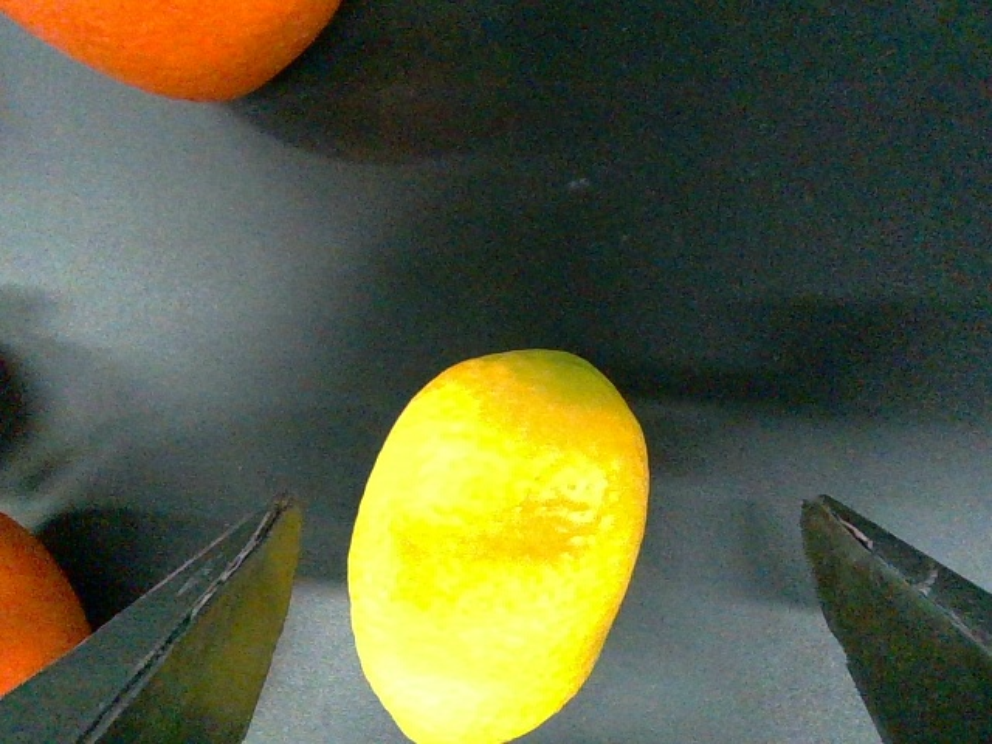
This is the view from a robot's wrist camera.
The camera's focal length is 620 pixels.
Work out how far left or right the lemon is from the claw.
left by 0.3 in
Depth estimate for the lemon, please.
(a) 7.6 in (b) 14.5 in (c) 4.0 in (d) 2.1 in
(c)
